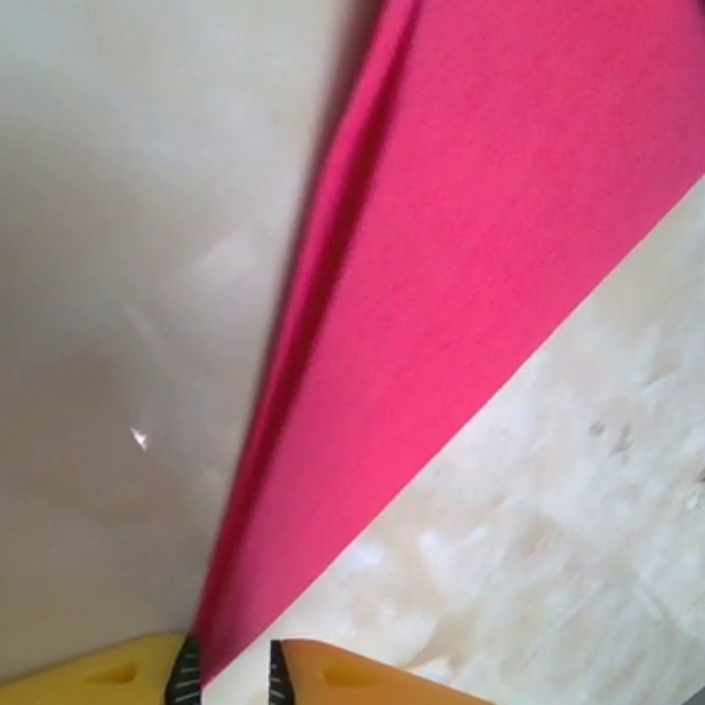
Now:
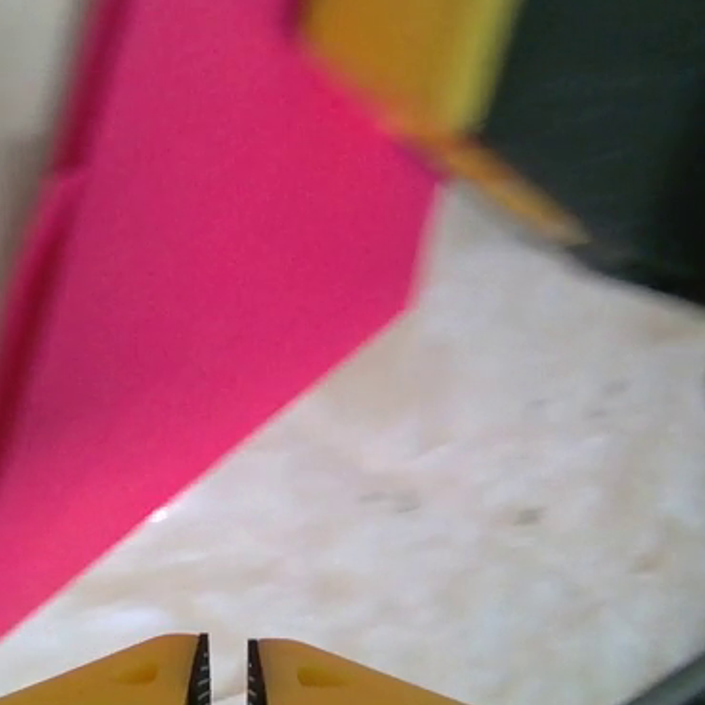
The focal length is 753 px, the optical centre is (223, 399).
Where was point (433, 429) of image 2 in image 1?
[667, 353]
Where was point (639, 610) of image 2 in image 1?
out of view
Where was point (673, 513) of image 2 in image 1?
out of view
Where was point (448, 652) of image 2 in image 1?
[603, 623]
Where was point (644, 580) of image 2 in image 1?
out of view
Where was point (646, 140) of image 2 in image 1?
out of view
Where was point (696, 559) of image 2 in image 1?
out of view
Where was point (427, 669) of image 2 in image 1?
[582, 642]
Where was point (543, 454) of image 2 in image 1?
out of view
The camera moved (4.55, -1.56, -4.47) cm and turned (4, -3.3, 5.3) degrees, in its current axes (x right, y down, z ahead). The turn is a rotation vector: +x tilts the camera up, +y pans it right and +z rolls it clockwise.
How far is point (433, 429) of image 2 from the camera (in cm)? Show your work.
Match in image 1: (667, 353)
Lens distortion: small
With the camera's turn undone = (667, 353) rotated by (-4, 3.3, -5.3) degrees = (722, 361)
Parallax in x = 722 - 433 = 289 px
Pixels from centre = 722 - 223 = 499 px
Depth = (focal length · move right - pixels from centre · move ahead) / parallax = (753 · 4.55 - 499 · (-4.47)) / 289 = (3426.15 - (-2230.53)) / 289 = 5656.68 / 289 = 19.6 cm
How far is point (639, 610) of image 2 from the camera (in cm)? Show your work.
Match in image 1: out of view, so can't triangulate
Estimated depth ≈ 30.7 cm
